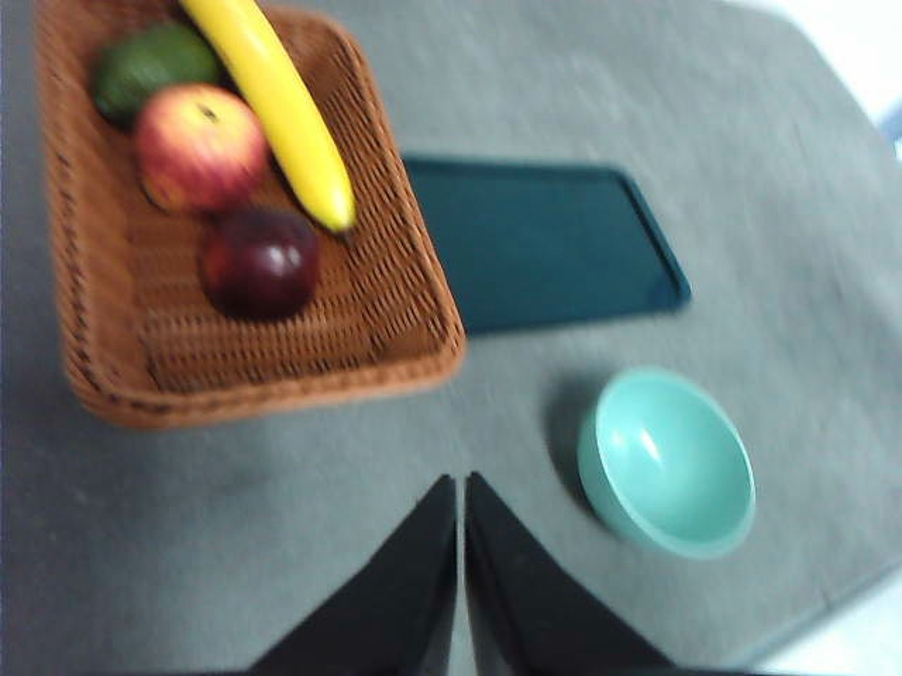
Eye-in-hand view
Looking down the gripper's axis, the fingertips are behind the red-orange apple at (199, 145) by 25 cm.
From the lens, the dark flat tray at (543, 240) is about 53 cm away.
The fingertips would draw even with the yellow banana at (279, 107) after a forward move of 32 cm.
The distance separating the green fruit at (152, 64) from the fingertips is 36 cm.
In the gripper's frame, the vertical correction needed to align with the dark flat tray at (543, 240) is 4 cm down.
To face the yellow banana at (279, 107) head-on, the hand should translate 11 cm left and 7 cm up.
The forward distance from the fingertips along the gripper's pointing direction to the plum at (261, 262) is 22 cm.
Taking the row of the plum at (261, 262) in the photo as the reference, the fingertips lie below it.
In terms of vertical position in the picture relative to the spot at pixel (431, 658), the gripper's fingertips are further up.
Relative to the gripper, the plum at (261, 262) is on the left.
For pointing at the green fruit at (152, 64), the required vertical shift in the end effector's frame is up.
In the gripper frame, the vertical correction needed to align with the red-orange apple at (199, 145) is 5 cm up.
